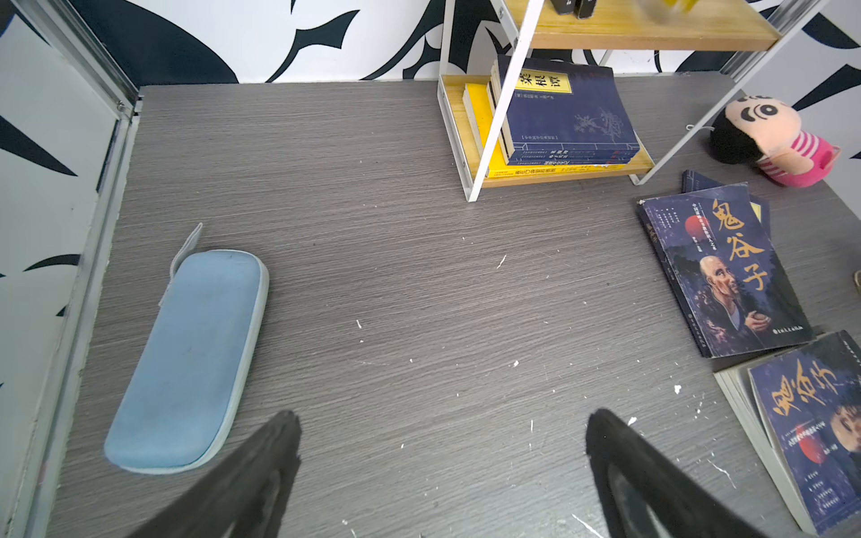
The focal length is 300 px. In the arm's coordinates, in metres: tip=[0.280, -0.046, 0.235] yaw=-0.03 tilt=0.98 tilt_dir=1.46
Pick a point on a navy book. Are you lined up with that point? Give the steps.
Navy book: at (566, 116)
Going straight down, the gripper lands at: (411, 435)
Gap right in the image ≈ 0.187 m
Gap up in the image ≈ 0.344 m
Image right, in the arm's axes = (cos(yaw), sin(yaw)) = (cos(-0.03), sin(-0.03)) = (1.000, -0.030)
Image up, in the arm's axes = (-sin(yaw), cos(yaw)) = (0.030, 1.000)
Move = gap right × image right + gap up × image up = 0.187 × (1.000, -0.030) + 0.344 × (0.030, 1.000) = (0.197, 0.338) m
Goal = tip + move = (0.280, -0.046) + (0.197, 0.338) = (0.477, 0.292) m
Length of the move = √(0.197² + 0.338²) = 0.391 m
Lined up (within 0.02 m)? 0.391 ≥ 0.02, so no
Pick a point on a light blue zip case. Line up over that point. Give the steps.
Light blue zip case: at (168, 432)
Going straight down, the gripper lands at: (411, 435)
Gap right in the image ≈ -0.190 m
Gap up in the image ≈ 0.003 m
Image right, in the arm's axes = (cos(yaw), sin(yaw)) = (cos(-0.03), sin(-0.03)) = (1.000, -0.030)
Image up, in the arm's axes = (-sin(yaw), cos(yaw)) = (0.030, 1.000)
Move = gap right × image right + gap up × image up = -0.190 × (1.000, -0.030) + 0.003 × (0.030, 1.000) = (-0.190, 0.009) m
Goal = tip + move = (0.280, -0.046) + (-0.190, 0.009) = (0.090, -0.037) m
Length of the move = √((-0.190)² + 0.009²) = 0.190 m
Lined up to begin with (within 0.02 m)? 0.190 ≥ 0.02, so no
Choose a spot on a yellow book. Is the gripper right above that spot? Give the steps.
Yellow book: at (476, 101)
Going straight down, the gripper lands at: (411, 435)
Gap right in the image ≈ 0.073 m
Gap up in the image ≈ 0.381 m
Image right, in the arm's axes = (cos(yaw), sin(yaw)) = (cos(-0.03), sin(-0.03)) = (1.000, -0.030)
Image up, in the arm's axes = (-sin(yaw), cos(yaw)) = (0.030, 1.000)
Move = gap right × image right + gap up × image up = 0.073 × (1.000, -0.030) + 0.381 × (0.030, 1.000) = (0.084, 0.379) m
Goal = tip + move = (0.280, -0.046) + (0.084, 0.379) = (0.364, 0.333) m
Length of the move = √(0.084² + 0.379²) = 0.388 m
Lined up (within 0.02 m)? 0.388 ≥ 0.02, so no
